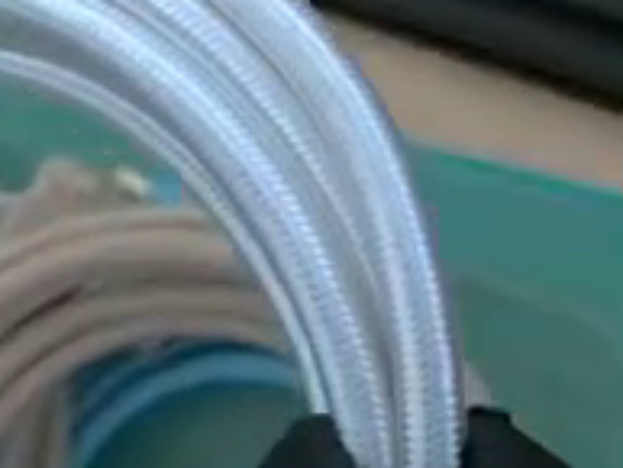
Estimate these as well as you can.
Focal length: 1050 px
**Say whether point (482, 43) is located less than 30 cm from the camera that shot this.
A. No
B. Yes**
B

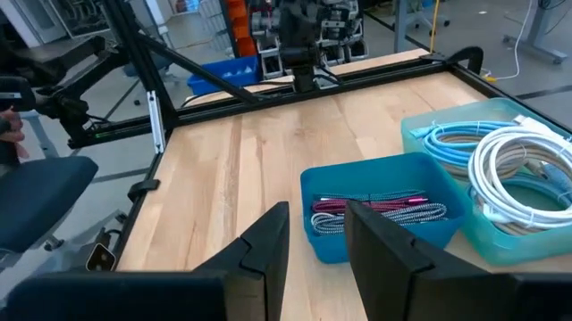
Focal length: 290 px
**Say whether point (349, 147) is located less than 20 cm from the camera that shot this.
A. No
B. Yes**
A

